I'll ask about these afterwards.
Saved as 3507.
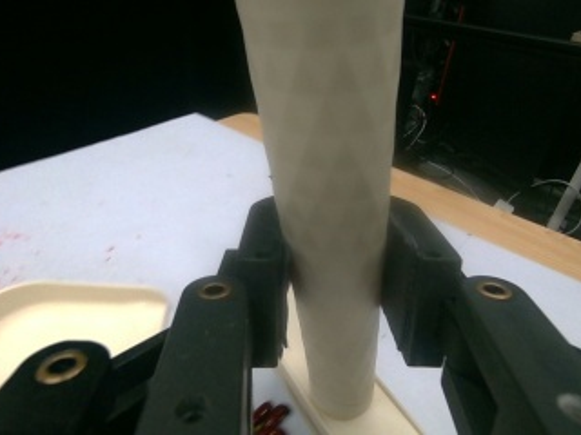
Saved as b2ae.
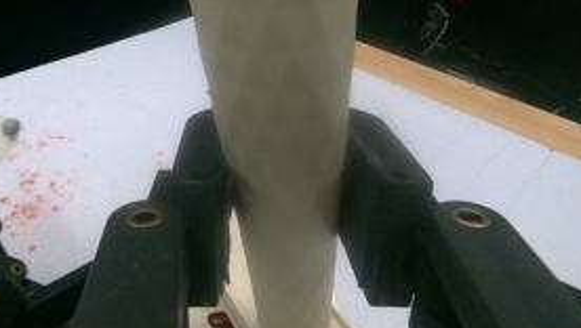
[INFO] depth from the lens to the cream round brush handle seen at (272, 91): 7 centimeters
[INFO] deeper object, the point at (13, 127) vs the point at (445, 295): The point at (13, 127)
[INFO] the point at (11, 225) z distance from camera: 26 centimeters
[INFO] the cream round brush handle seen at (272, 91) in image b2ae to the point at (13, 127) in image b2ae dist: 12 centimeters
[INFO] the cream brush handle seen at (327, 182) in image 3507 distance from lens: 7 centimeters
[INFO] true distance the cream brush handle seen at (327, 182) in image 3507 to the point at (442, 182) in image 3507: 186 centimeters
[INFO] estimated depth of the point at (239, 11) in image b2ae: 6 centimeters
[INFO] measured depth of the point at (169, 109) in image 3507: 123 centimeters
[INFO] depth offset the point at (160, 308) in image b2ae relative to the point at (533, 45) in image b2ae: -163 centimeters
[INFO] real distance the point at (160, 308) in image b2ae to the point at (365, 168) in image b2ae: 4 centimeters
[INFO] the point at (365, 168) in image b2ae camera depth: 8 centimeters
